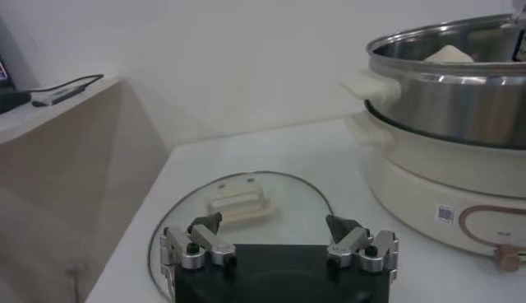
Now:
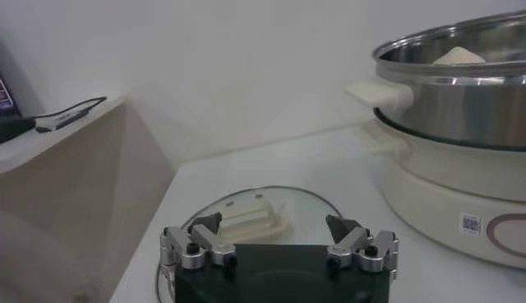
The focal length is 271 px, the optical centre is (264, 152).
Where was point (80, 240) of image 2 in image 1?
[72, 216]
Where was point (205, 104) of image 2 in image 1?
[202, 87]
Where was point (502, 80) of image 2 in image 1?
[484, 80]
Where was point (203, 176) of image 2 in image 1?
[197, 159]
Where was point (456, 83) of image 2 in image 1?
[442, 81]
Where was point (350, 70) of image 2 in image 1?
[347, 62]
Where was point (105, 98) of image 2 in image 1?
[102, 76]
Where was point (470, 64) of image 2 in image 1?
[457, 63]
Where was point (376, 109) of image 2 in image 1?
[366, 101]
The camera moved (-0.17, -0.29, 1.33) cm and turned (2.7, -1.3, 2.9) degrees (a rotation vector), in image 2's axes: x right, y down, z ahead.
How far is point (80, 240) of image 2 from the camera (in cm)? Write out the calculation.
In image 1: (72, 216)
Lens distortion: small
With the camera's turn undone = (72, 216) rotated by (-2.7, 1.3, -2.9) degrees = (82, 238)
Disparity in x = 82 - 80 = 2 px, too small to triangulate
Estimated depth: about 82.6 cm
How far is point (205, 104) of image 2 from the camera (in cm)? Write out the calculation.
In image 1: (202, 87)
Lens distortion: small
With the camera's turn undone = (202, 87) rotated by (-2.7, 1.3, -2.9) degrees = (206, 104)
Disparity in x = 206 - 205 = 1 px, too small to triangulate
Estimated depth: about 64.9 cm
